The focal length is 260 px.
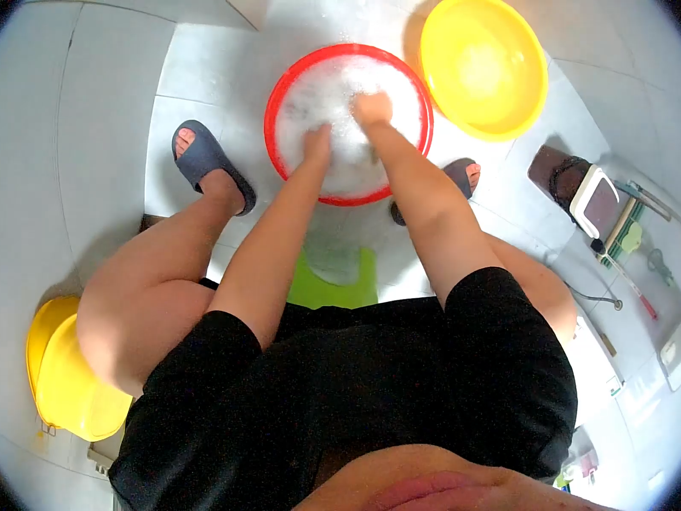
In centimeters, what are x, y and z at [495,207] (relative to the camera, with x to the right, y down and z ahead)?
(53.9, -16.3, 78.6)

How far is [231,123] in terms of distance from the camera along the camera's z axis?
1.733 ft

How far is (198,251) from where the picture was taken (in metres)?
0.35

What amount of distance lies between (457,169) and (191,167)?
0.70 m

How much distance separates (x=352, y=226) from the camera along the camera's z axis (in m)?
0.78

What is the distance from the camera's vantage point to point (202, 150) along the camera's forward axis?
52.3cm

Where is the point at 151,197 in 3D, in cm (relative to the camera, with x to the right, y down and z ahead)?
(-53.0, -15.9, 58.6)

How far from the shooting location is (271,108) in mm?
452

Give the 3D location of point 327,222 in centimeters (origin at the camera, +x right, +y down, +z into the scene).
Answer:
(-3.8, -9.4, 74.6)

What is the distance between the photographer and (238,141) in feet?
1.84

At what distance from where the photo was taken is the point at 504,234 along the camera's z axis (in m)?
0.86

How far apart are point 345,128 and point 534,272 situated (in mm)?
459

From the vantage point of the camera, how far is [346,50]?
390 mm

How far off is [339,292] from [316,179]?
296mm

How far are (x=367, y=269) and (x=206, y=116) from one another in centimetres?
57.9

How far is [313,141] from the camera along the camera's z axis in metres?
0.47
